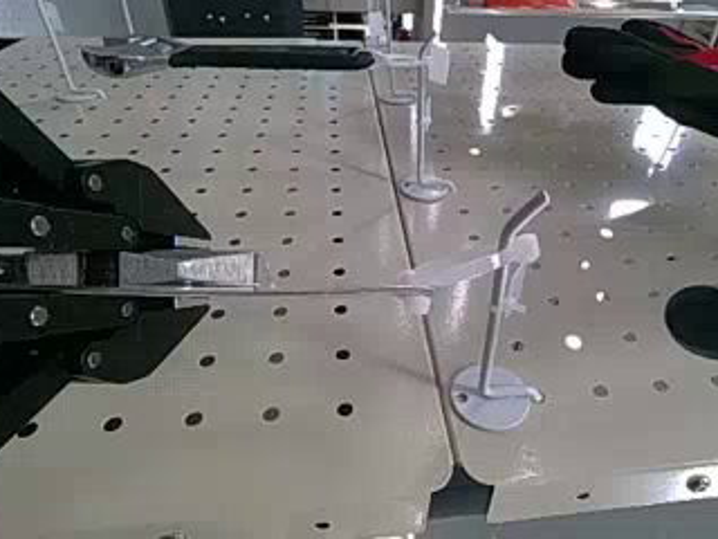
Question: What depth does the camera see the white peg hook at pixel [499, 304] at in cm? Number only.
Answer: 15.9

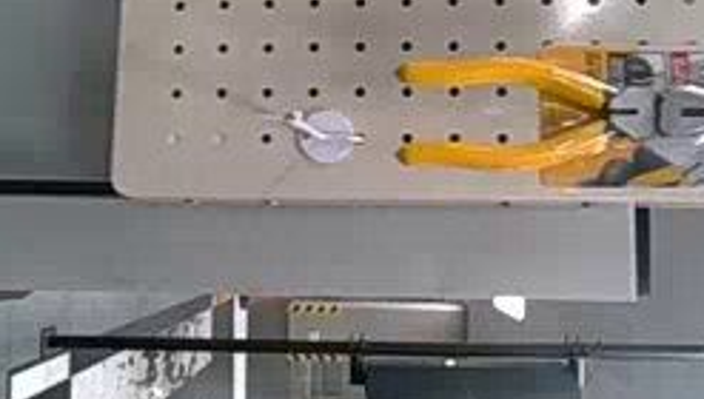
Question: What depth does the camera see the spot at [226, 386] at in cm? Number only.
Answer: 309.1

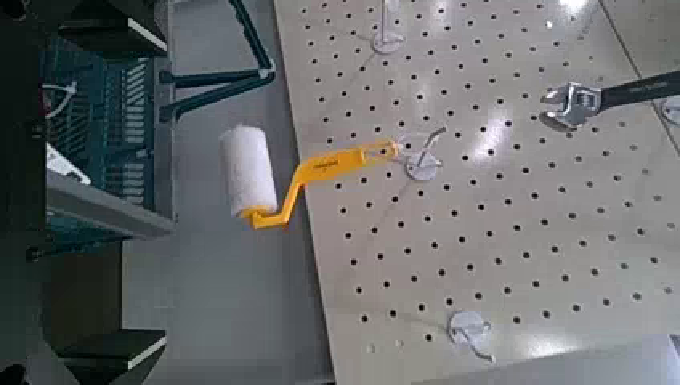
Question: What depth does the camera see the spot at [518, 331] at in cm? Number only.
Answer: 33.2

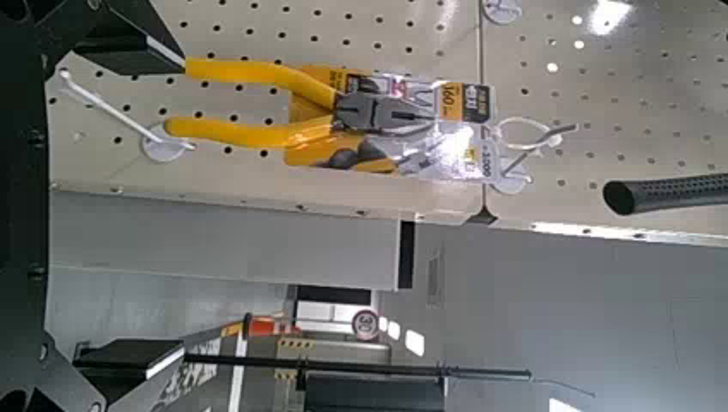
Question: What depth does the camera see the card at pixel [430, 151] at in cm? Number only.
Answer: 23.2

